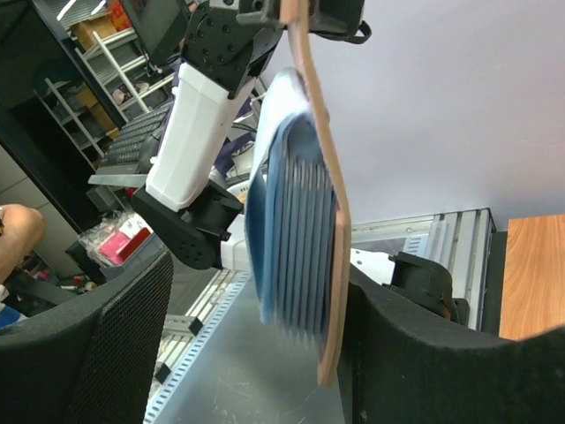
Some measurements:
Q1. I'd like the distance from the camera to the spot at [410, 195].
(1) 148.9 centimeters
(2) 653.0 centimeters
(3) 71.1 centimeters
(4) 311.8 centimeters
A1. 3

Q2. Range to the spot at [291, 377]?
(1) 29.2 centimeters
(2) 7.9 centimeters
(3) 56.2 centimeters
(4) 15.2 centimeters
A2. 3

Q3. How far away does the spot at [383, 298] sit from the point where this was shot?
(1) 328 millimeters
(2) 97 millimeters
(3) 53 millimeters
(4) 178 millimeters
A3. 2

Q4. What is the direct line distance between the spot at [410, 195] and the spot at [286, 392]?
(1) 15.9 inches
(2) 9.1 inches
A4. 1

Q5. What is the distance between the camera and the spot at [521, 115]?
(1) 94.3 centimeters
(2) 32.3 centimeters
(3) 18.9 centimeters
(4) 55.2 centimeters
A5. 4

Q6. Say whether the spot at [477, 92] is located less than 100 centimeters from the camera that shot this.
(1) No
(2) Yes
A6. 2

